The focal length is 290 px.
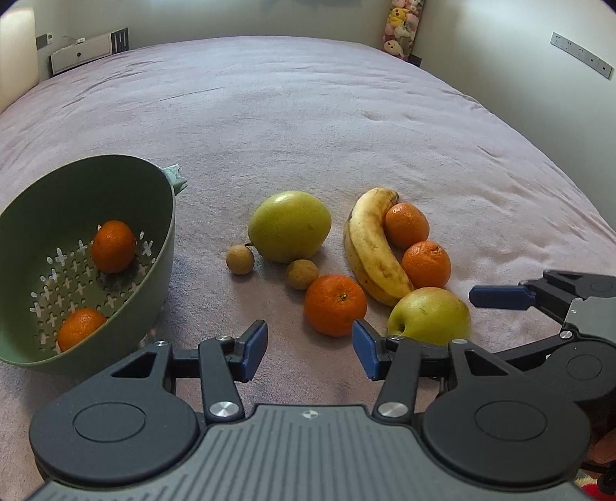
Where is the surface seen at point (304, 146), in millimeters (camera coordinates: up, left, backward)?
(158, 7, -387)

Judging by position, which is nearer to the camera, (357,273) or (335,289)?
(335,289)

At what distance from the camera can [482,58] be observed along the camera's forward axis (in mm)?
1346

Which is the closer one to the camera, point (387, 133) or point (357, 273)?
point (357, 273)

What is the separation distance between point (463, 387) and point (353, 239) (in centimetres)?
19.6

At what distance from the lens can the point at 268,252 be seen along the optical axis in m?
0.235

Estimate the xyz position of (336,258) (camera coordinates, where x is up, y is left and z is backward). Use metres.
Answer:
(0.000, -0.025, -0.266)

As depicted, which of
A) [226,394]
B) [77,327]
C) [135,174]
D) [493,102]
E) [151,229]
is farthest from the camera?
[493,102]

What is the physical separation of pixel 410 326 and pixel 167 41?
2.349 m

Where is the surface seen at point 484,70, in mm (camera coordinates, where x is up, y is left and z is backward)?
(1285, -1198, -1385)

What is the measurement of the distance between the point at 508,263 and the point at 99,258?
43.4 centimetres

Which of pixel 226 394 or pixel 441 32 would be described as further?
pixel 441 32

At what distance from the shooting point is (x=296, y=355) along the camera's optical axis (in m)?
0.204

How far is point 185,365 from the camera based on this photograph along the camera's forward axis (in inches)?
3.64

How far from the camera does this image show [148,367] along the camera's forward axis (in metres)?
0.080

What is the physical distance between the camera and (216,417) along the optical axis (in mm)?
58

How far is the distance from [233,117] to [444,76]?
212.2 cm

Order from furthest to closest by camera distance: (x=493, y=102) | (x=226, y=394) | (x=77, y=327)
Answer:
(x=493, y=102) > (x=77, y=327) > (x=226, y=394)

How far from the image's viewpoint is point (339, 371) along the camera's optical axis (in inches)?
7.83

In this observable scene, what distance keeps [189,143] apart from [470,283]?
407 millimetres

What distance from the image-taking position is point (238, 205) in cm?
29.6

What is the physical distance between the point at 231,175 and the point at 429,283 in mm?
251

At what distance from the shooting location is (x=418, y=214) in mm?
269
